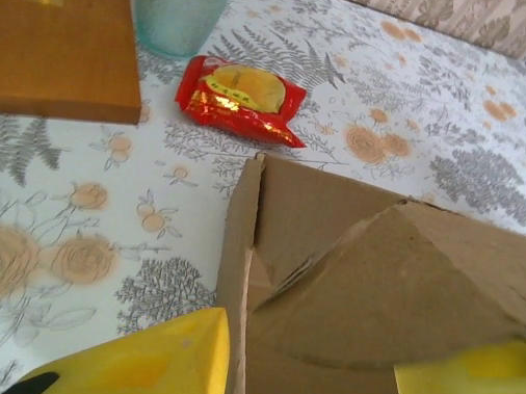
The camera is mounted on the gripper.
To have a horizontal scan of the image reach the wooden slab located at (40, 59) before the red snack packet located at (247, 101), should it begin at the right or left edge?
Left.

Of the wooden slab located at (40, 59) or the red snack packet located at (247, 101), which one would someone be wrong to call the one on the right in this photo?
The wooden slab.

